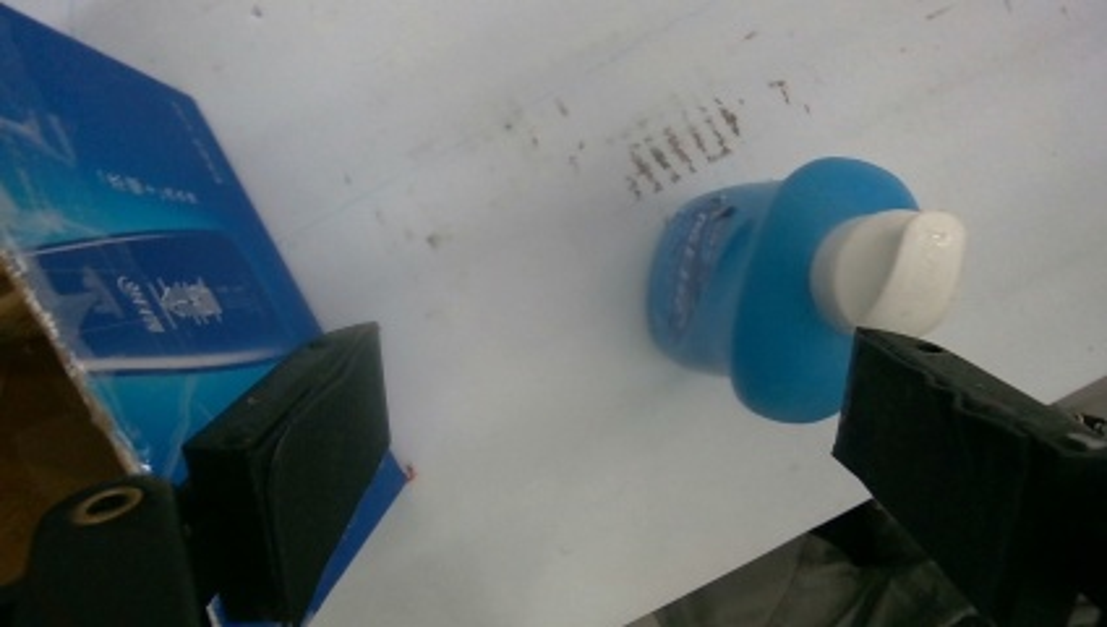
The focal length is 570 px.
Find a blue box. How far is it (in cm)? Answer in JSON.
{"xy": [152, 283], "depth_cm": 20.2}
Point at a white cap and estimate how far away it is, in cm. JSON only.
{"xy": [886, 267], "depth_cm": 13.2}
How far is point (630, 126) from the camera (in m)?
0.32
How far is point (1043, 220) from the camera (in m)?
0.33
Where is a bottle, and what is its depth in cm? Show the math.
Position in the image: (800, 257)
Edge pixels: (734, 382), (871, 166)
Apparent size = √((871 − 734)² + (382 − 166)²) = 256 px
True size ≈ 7.6 cm
Depth = focal length × true size / apparent size = 570 × 7.6 / 256 = 16.9 cm
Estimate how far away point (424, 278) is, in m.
0.32
